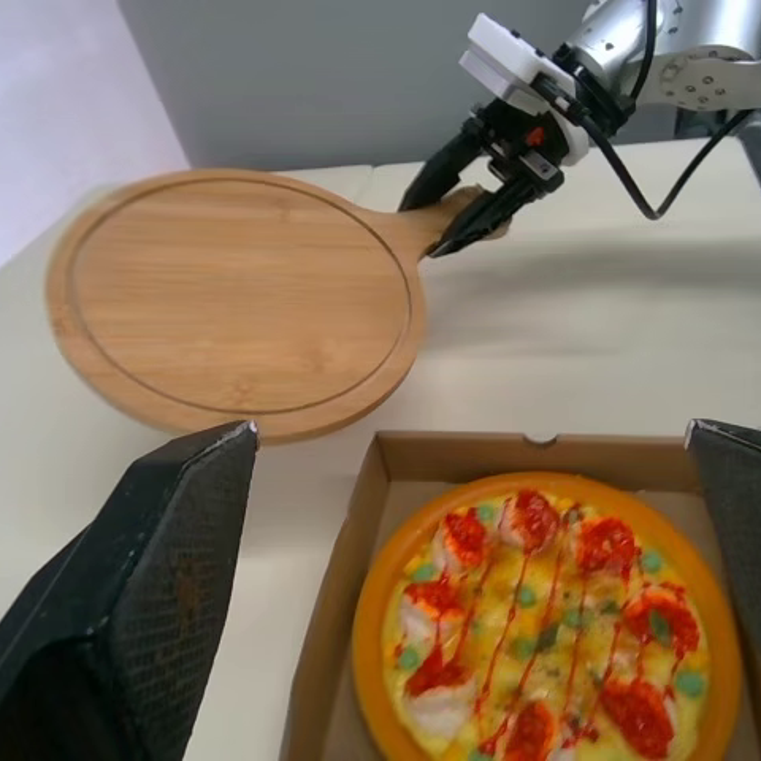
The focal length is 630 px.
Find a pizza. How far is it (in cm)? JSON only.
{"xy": [546, 638], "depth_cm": 27.1}
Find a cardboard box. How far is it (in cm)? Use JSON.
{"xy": [408, 468], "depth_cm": 35.9}
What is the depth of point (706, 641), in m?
0.260
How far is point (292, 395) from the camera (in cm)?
28.7
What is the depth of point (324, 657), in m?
0.271
